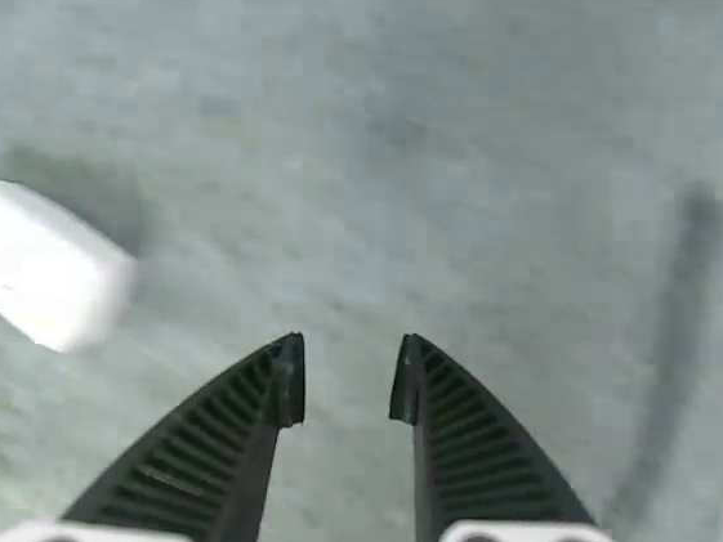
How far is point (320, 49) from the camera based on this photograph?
0.18m

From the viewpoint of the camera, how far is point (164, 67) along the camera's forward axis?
178 mm

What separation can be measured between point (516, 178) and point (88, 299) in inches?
5.48

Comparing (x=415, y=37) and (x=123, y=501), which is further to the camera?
(x=415, y=37)

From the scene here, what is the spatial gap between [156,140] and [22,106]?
43 millimetres

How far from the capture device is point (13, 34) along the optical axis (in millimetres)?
175

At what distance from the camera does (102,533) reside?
7.3 cm

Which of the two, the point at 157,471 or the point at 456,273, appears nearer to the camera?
the point at 157,471

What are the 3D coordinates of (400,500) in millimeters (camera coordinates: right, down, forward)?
(13, 80, 208)

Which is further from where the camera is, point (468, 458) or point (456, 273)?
point (456, 273)

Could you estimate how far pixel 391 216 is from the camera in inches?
7.50

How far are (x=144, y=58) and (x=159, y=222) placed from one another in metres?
0.05

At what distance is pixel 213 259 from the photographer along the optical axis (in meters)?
0.19

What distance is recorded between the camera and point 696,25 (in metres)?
0.18

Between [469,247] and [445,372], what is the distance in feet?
0.28

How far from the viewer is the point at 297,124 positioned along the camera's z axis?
18.4 centimetres

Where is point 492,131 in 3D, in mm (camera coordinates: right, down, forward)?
(42, -44, 188)

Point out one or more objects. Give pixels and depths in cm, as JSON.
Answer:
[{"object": "socket", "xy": [28, 263], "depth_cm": 17.5}]
